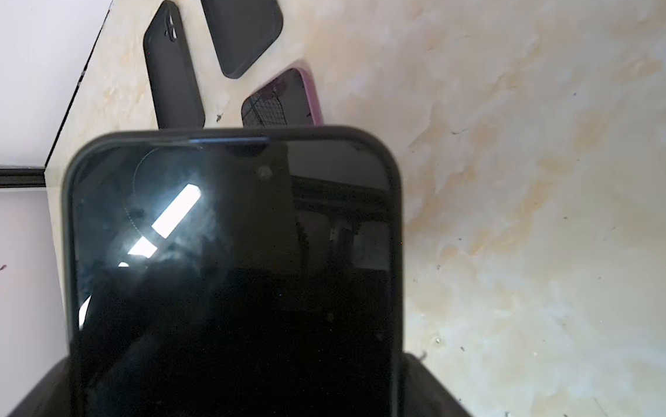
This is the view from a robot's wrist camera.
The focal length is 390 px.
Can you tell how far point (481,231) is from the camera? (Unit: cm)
roughly 22.5 cm
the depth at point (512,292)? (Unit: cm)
roughly 22.0 cm
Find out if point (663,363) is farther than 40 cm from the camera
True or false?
false
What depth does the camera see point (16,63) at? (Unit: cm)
roughly 51.9 cm
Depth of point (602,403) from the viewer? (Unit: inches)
roughly 8.1 in
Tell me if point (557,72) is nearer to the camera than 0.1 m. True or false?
false
